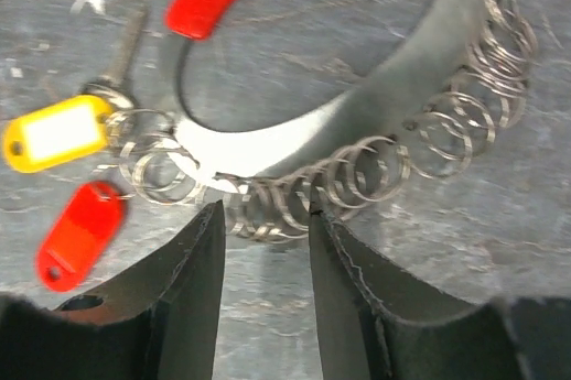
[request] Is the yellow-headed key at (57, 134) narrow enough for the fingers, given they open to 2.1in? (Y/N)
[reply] Y
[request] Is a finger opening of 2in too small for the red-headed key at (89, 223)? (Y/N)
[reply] N
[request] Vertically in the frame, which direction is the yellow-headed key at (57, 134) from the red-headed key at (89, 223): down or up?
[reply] up
